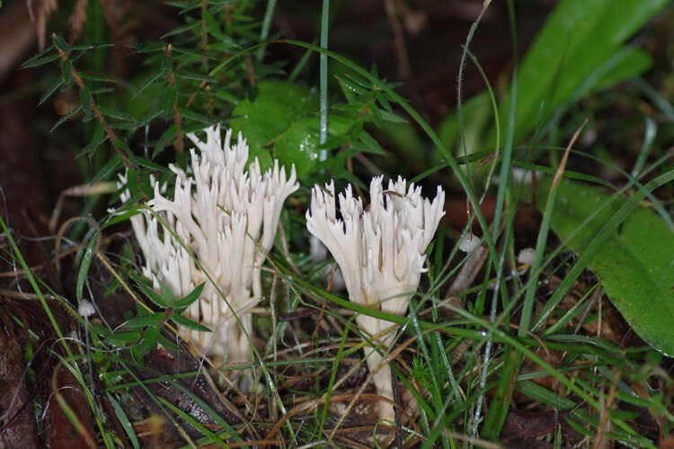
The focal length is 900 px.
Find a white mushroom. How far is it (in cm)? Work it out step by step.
Location: (216, 237)
Edges: (207, 352), (219, 130)
Size in pixels = √((219 − 207)² + (352 − 130)²) = 222 px
Physical size ≈ 5.8 cm
Depth = focal length × physical size / size in pixels = 900 × 5.8 / 222 = 23.5 cm
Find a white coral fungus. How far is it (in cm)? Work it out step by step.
Location: (378, 254)
Edges: (373, 178), (387, 417)
Size in pixels = √((387 − 373)² + (417 − 178)²) = 239 px
Physical size ≈ 5.9 cm
Depth = focal length × physical size / size in pixels = 900 × 5.9 / 239 = 22.2 cm
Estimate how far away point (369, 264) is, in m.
0.22
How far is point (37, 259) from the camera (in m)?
0.27
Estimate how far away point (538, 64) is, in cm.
33.9
